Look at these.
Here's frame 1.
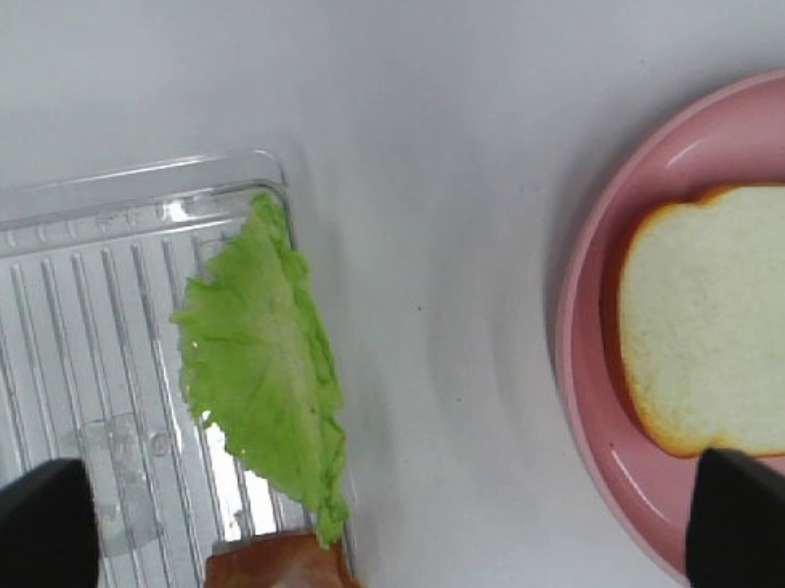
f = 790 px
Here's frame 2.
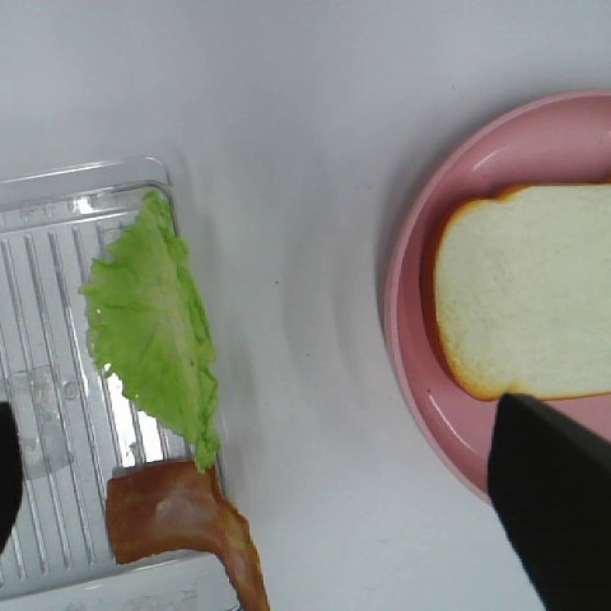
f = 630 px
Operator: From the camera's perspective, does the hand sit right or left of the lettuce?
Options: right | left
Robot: right
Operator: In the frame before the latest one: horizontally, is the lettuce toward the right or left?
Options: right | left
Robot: left
